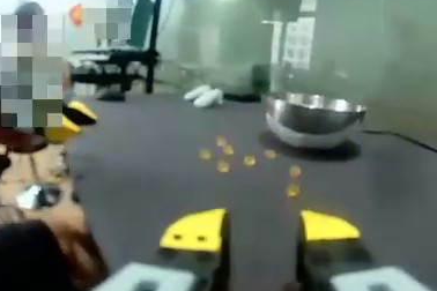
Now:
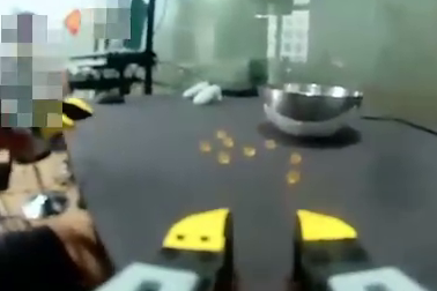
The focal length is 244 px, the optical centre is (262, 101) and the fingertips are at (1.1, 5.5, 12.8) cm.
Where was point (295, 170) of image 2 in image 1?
[295, 183]
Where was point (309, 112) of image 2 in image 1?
[311, 125]
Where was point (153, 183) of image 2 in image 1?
[151, 186]
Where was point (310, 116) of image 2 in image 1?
[312, 128]
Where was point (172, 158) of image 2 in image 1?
[172, 163]
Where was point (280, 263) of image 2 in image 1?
[279, 269]
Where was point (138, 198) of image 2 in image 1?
[136, 200]
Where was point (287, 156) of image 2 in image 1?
[287, 168]
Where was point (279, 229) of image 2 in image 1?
[279, 237]
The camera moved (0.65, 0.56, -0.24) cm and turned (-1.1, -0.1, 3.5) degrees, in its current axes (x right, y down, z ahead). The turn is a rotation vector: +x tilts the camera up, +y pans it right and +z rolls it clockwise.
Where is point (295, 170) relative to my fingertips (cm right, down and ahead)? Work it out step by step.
Match in image 1: (295, 183)
Lens distortion: small
Corrected for the turn = (295, 183) rotated by (1.1, 0.1, -3.5) degrees = (300, 176)
Shift in y = 176 - 170 = 6 px, too small to triangulate
Depth by eye: about 30.8 cm
Right of the camera: about 4.3 cm
Down from the camera: about 9.0 cm
Offset = (right, down, depth) - fingertips = (4.3, 9.0, 30.8) - (1.1, 5.5, 12.8) = (3.2, 3.5, 18.0) cm
If I closed now, would that point be between the fingertips? no
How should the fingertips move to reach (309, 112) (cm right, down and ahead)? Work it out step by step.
Match in image 1: (311, 125)
Lens distortion: small
Corrected for the turn = (311, 125) rotated by (1.1, 0.1, -3.5) degrees = (313, 117)
Shift in y = 117 - 112 = 5 px, too small to triangulate
Depth by eye: about 37.3 cm
Right of the camera = (x - centre x) * depth / focal length = (309 - 262) * 37.3 / 244 = 7.2 cm
Down from the camera = (y - centre y) * depth / focal length = (112 - 101) * 37.3 / 244 = 1.7 cm
Offset = (right, down, depth) - fingertips = (7.2, 1.7, 37.3) - (1.1, 5.5, 12.8) = (6.1, -3.8, 24.5) cm
If I closed now, would that point be between the fingertips? no
